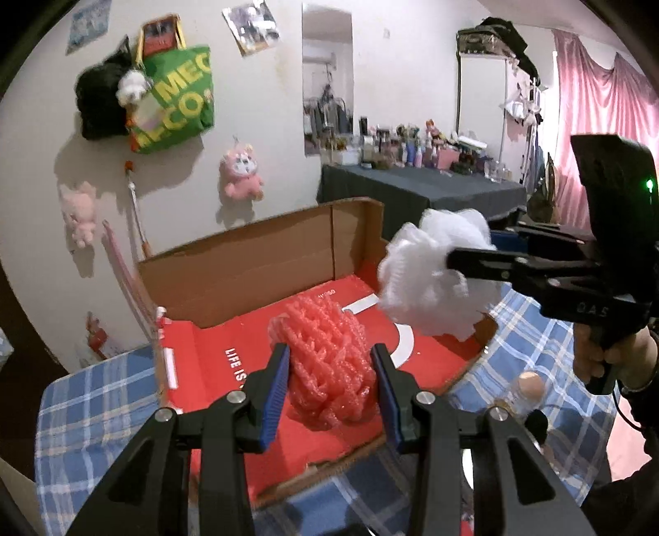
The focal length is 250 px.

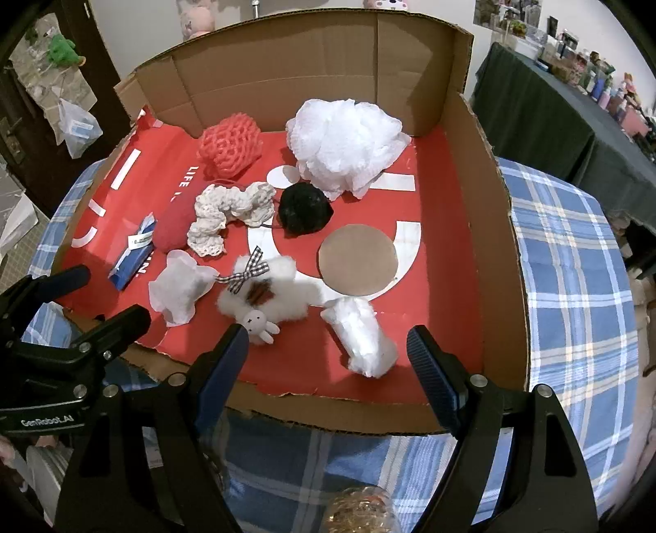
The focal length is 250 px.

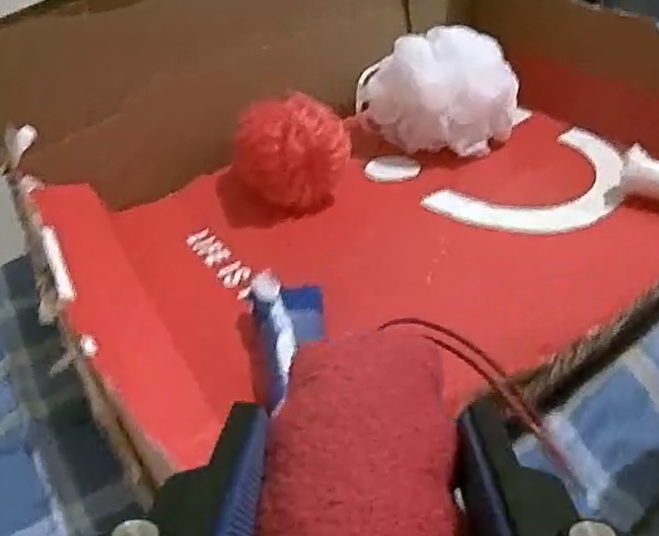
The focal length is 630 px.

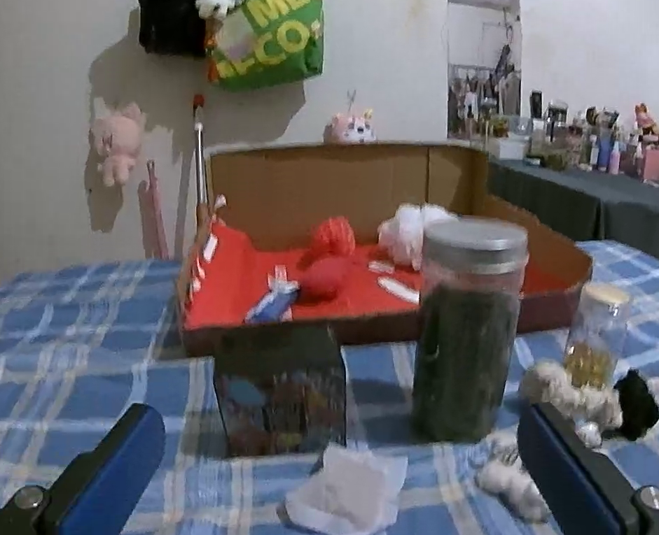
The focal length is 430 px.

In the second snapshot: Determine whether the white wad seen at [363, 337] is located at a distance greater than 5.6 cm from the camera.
yes
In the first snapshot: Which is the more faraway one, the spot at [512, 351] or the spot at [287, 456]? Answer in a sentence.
The spot at [512, 351] is further.
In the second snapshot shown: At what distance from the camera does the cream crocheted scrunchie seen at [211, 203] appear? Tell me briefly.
15.9 cm or so.
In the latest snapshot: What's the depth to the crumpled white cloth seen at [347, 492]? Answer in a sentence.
It's roughly 19.4 cm from the lens.
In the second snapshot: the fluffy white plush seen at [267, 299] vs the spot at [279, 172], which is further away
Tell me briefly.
Looks like the spot at [279, 172].
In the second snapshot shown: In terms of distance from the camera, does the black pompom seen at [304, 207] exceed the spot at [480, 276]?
yes
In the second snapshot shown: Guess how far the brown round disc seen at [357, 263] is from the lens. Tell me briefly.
17.2 cm or so.
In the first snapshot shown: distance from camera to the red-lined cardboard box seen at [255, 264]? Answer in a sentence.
Its depth is about 34.4 cm.
